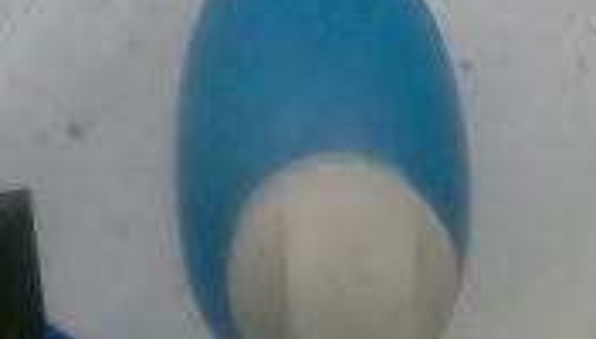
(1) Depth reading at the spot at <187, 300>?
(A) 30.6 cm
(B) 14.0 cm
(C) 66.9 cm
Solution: A
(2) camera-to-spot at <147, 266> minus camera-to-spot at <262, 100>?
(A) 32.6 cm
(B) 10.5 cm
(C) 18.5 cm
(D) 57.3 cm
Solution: C
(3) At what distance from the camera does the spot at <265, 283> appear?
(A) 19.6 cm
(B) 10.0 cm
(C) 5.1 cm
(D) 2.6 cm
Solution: B
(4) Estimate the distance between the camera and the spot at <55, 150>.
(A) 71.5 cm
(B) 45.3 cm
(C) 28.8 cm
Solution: C
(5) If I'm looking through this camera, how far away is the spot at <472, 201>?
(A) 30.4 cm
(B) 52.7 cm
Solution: A
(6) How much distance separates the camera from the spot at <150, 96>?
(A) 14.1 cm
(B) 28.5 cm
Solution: B
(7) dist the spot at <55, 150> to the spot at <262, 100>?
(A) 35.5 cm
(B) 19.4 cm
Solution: B
